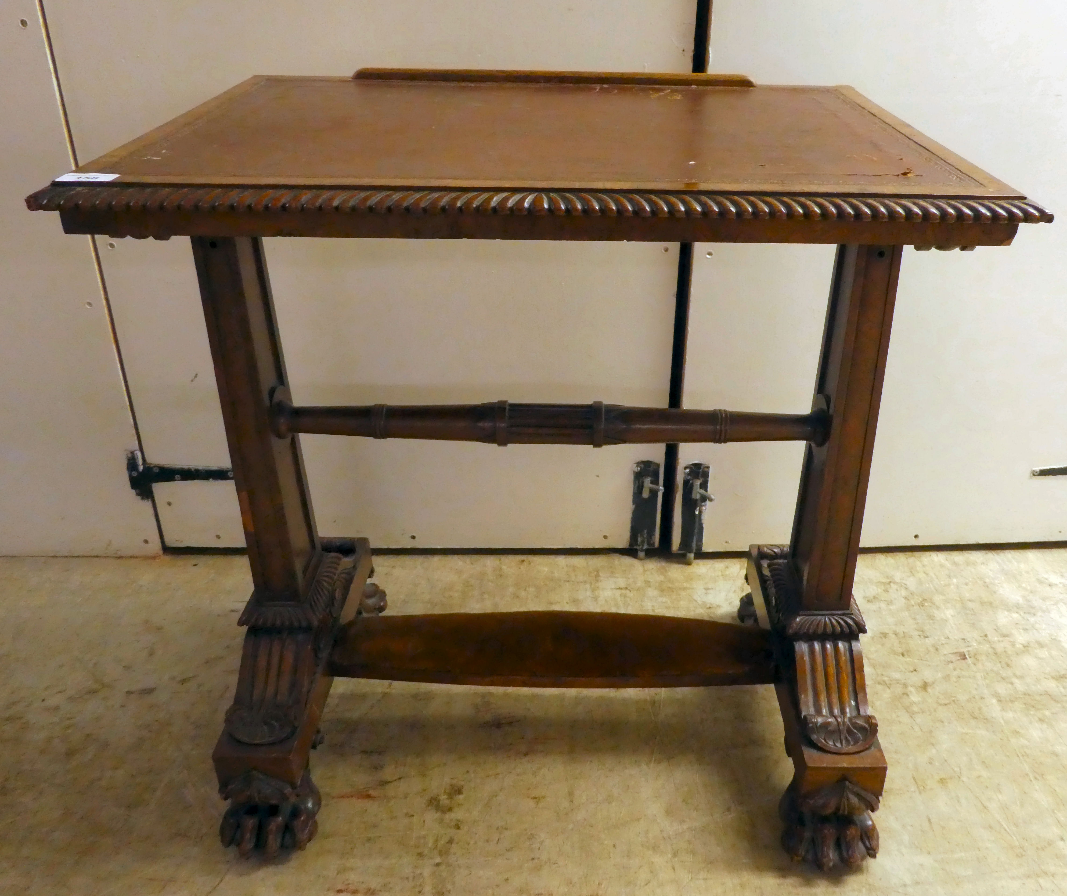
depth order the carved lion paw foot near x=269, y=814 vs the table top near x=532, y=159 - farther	the carved lion paw foot
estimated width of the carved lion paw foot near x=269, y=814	9.9 cm
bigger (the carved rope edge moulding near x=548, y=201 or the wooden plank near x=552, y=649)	the carved rope edge moulding
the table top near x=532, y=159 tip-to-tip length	84.0 cm
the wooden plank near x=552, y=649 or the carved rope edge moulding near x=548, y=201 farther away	the wooden plank
